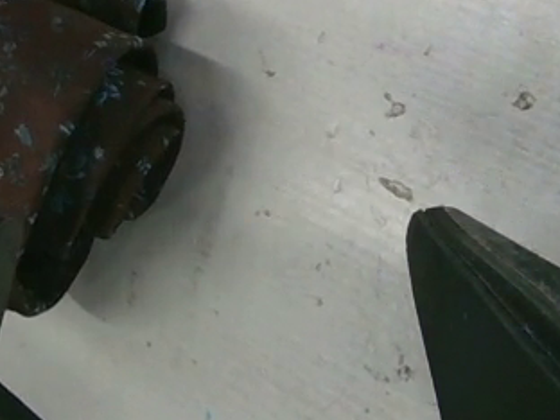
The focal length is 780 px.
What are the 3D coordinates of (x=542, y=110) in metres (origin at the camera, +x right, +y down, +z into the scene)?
(0.070, -0.027, 0.211)

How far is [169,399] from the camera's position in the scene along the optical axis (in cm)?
29.3

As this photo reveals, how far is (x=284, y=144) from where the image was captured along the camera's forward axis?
254 mm

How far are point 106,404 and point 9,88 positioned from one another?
14.9 centimetres

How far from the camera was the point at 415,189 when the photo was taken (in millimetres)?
233

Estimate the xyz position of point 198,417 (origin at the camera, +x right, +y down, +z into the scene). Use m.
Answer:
(-0.030, 0.074, 0.287)

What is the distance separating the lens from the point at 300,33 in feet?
0.81

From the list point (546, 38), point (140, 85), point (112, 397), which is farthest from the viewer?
point (112, 397)

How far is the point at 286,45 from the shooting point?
0.25 metres

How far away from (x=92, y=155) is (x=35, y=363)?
146 mm

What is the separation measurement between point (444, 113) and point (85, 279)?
0.526ft

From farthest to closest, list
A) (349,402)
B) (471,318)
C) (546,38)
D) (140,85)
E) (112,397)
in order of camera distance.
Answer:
(112,397) > (349,402) > (140,85) > (546,38) > (471,318)

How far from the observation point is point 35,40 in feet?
0.70

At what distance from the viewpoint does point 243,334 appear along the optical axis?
0.27 meters

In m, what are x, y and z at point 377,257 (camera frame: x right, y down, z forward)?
(0.029, 0.014, 0.242)

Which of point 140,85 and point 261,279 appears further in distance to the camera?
point 261,279

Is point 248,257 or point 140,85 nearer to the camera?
point 140,85

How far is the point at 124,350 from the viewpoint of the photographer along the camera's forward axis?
302 mm

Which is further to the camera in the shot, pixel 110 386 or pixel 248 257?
pixel 110 386

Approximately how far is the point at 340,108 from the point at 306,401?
9.6cm

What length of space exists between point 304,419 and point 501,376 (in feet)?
0.53

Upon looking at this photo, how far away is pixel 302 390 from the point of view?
0.860ft

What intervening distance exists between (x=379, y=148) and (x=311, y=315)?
0.195 feet
